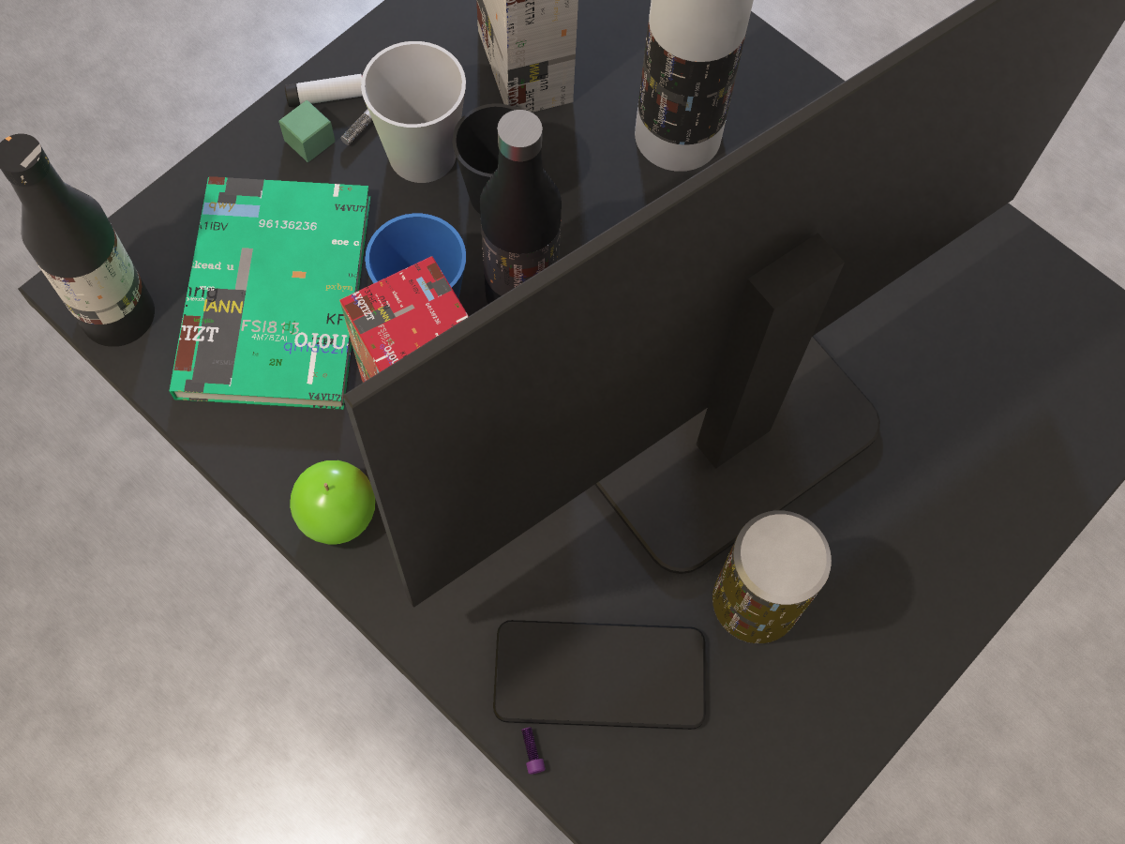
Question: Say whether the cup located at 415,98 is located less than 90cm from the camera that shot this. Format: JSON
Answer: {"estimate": false}

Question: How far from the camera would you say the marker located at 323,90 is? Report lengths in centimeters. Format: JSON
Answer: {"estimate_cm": 116.2}

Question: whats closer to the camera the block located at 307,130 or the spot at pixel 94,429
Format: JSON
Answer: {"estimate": "block located at 307,130"}

